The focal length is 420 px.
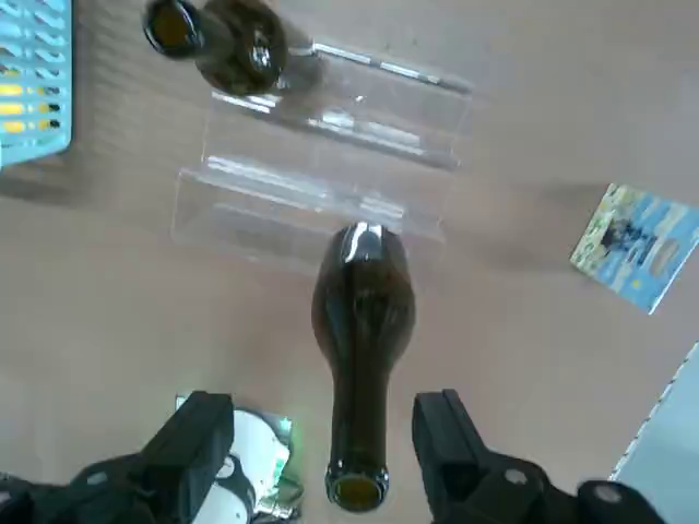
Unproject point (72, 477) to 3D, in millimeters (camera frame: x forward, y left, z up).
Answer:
(791, 530, -399)

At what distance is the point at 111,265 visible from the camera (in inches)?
24.95

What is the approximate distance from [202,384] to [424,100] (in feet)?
1.838

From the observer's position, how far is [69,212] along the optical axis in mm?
606

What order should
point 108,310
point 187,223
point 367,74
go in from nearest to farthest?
point 367,74 < point 187,223 < point 108,310

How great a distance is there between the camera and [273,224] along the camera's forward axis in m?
0.604

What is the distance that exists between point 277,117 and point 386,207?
0.616 ft

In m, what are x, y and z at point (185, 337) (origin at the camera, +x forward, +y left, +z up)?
(0.674, 0.269, -0.114)

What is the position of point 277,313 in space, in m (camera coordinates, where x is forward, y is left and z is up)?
(0.654, 0.116, -0.073)

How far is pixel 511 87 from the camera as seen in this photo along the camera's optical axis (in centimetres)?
53.2

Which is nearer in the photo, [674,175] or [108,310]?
[674,175]

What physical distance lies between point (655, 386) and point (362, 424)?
68.7 cm

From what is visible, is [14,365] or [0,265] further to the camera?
[14,365]

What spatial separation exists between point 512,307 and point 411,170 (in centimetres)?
26.1

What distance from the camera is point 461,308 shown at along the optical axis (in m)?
0.643

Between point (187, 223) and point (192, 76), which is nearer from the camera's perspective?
point (192, 76)

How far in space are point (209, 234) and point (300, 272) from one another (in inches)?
5.66

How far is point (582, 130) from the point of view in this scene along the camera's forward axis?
547mm

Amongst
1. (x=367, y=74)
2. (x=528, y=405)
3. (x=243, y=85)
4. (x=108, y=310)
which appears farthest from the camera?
(x=528, y=405)

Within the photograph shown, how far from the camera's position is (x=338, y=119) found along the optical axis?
551mm

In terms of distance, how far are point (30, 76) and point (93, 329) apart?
38.0 cm

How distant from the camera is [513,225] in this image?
0.595 meters

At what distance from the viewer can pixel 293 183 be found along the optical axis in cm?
58.3
